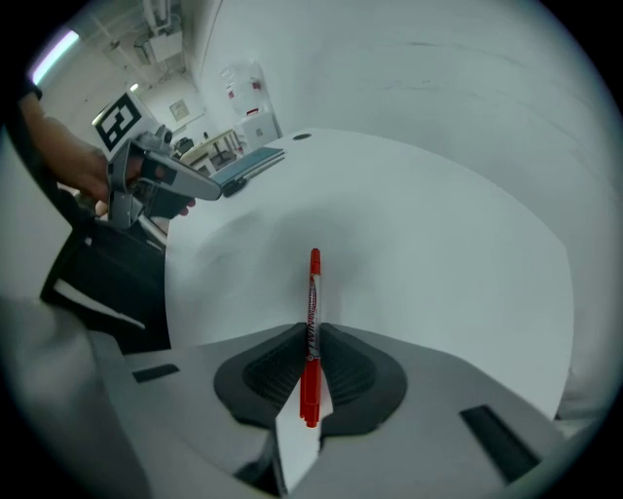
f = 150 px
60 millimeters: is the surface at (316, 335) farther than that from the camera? Yes.
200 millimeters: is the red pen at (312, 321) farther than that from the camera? No.
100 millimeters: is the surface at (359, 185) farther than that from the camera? Yes.
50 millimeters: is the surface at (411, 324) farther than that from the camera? Yes.
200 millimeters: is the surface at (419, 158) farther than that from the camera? Yes.
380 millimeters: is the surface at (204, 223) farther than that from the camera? No.
